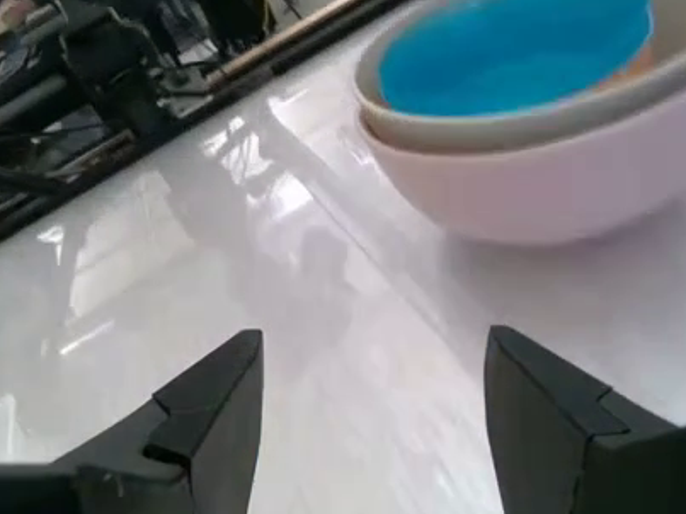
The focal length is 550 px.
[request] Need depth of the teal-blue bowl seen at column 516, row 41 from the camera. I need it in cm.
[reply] 33.3 cm or so.
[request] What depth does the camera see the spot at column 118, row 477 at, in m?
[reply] 0.040 m, roughly.
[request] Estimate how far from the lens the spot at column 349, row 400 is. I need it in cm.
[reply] Depth: 28.8 cm.
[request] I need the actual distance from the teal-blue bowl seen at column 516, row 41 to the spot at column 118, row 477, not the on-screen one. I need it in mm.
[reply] Estimated: 346 mm.
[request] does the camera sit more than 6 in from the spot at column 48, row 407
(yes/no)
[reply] yes
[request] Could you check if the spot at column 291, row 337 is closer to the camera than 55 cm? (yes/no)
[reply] yes
